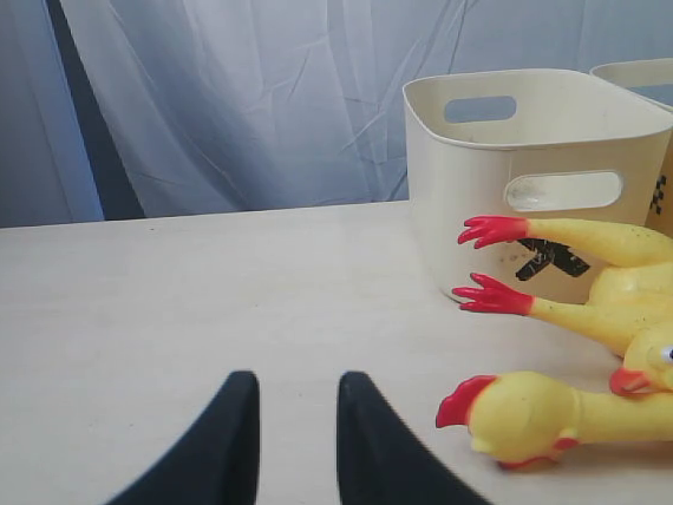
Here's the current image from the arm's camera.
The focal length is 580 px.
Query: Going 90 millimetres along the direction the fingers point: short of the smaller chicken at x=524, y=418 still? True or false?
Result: True.
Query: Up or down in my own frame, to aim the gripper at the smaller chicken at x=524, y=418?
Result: Down.
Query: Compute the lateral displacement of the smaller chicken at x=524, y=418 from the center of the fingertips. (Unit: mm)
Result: 120 millimetres to the right.
